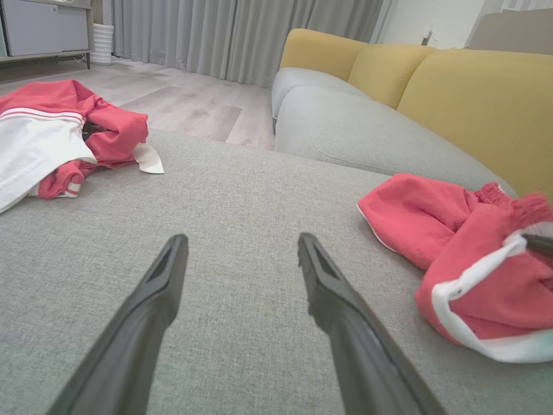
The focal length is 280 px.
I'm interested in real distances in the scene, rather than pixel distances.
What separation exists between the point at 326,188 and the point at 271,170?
0.242 feet

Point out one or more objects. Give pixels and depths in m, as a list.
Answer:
- yellow backrest (506,98): 0.928 m

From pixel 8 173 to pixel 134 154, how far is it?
4.83 inches

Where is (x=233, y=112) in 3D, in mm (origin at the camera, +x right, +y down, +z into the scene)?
(-332, -729, 2177)

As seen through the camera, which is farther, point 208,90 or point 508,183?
point 208,90

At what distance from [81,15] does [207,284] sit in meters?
2.969

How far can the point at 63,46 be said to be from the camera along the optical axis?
2003 millimetres

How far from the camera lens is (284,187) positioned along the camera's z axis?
333mm

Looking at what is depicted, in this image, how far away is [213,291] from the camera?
0.613 feet

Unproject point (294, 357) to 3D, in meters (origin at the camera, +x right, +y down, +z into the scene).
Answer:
(0.011, 0.089, 0.166)

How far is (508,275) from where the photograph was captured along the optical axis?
7.92 inches

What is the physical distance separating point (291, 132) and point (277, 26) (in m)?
2.960

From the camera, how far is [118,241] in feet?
0.660

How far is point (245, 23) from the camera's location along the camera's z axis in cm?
325.2

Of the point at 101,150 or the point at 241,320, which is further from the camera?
the point at 101,150

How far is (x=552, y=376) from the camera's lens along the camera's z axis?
200mm

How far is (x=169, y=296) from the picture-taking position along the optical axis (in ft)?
0.256

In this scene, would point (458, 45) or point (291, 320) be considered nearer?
point (291, 320)
